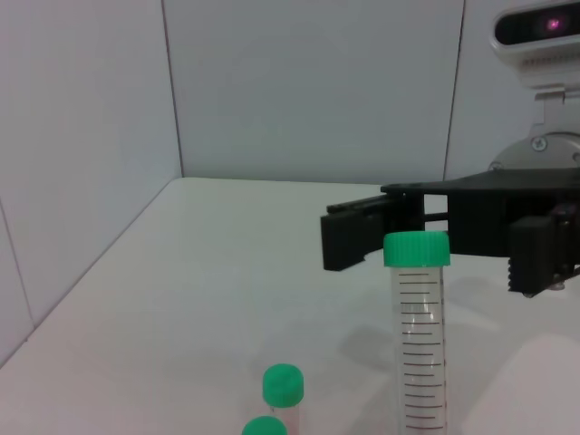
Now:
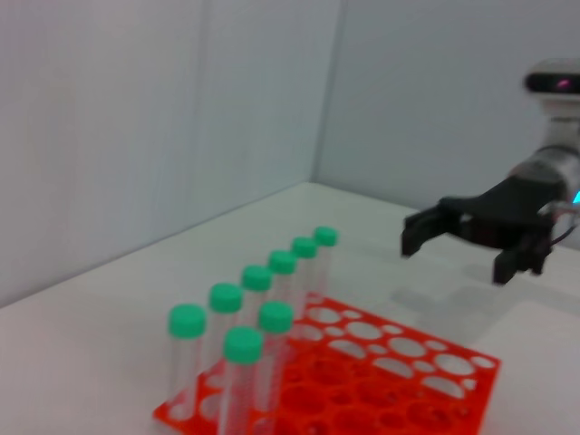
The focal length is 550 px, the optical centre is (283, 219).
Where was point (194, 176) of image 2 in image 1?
[18, 253]
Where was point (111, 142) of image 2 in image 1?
out of view
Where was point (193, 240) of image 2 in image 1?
[48, 344]
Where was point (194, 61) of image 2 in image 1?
out of view
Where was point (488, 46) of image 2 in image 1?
out of view
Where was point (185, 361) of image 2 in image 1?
out of view
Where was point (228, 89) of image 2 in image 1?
[30, 108]
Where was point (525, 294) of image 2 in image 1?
[484, 274]
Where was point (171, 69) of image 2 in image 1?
out of view
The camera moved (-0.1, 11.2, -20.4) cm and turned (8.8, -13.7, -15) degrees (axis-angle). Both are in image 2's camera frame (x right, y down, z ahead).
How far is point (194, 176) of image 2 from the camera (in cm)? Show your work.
Same point in image 1: (18, 253)
Lens distortion: small
Corrected for the turn = (18, 253) rotated by (-8.8, 13.7, 15) degrees = (152, 283)
Disparity in y = 283 - 176 = 107 px
Pixels from centre = 283 - 219 = 64 px
Depth = (focal length * move down - pixels from centre * move ahead) / disparity = (550 * 11.2 - 64 * (-20.4)) / 107 = (6160 - (-1305.6)) / 107 = 7465.6 / 107 = 69.8 cm
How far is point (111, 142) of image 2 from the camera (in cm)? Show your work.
Same point in image 1: out of view, so can't triangulate
Depth by eye ≈ 55.0 cm
